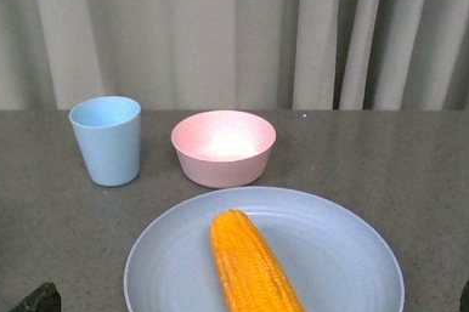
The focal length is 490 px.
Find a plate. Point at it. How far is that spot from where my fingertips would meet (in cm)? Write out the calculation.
Where the fingertips would meet: at (257, 294), depth: about 10.0 cm
Plate: at (342, 267), depth: about 43.4 cm
Ahead = object depth - fingertip depth = 43.4 - 10.0 = 33.4 cm
Right of the fingertips: about 10.2 cm
Down from the fingertips: about 5.1 cm
Distance = sqrt(ahead^2 + right^2 + down^2) = sqrt(33.4^2 + 10.2^2 + 5.1^2) = 35.3 cm
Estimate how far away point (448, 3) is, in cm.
64.0
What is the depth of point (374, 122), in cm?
70.2
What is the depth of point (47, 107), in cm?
76.4
